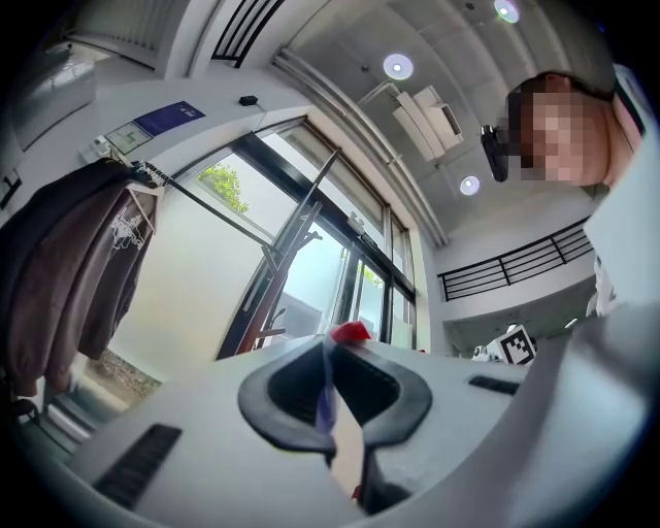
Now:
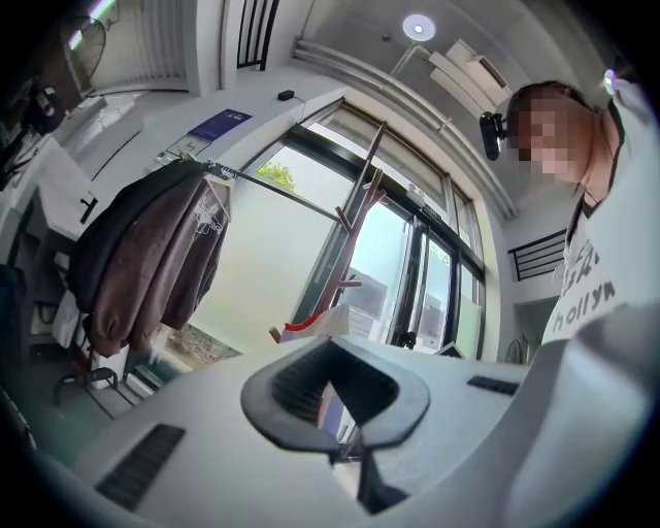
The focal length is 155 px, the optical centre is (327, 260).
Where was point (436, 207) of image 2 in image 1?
[374, 235]
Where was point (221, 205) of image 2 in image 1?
[144, 217]
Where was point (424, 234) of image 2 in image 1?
[360, 260]
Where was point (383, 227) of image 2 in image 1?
[320, 252]
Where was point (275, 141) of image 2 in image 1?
[223, 147]
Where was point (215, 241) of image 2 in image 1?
[134, 258]
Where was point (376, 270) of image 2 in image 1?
[311, 295]
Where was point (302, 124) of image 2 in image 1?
[257, 134]
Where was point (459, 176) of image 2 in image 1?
[398, 208]
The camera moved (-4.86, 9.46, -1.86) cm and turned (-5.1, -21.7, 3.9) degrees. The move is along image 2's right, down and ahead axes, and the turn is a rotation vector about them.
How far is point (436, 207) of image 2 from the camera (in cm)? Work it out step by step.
In image 1: (374, 235)
Lens distortion: too large to triangulate
Depth: about 230.2 cm
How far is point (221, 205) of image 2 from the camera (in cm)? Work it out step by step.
In image 1: (144, 217)
Lens distortion: too large to triangulate
Depth: about 70.9 cm
